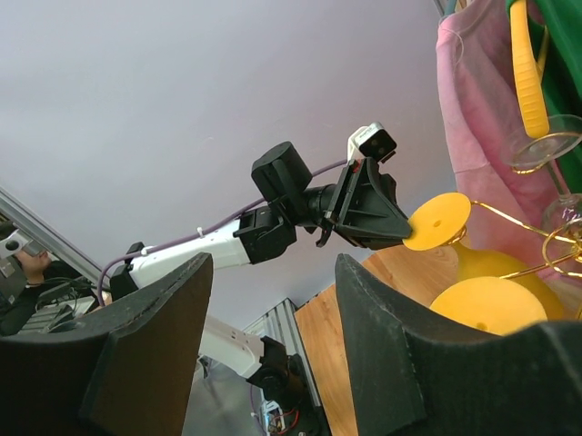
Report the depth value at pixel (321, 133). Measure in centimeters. About 84.3 cm from the camera.
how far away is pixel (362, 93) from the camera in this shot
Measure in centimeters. Roughly 82.4 cm.
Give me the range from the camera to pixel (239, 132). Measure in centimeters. 80.7 cm.
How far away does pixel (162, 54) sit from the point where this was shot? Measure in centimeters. That's 72.1 cm.
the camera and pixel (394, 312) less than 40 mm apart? no
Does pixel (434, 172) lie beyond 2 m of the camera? no
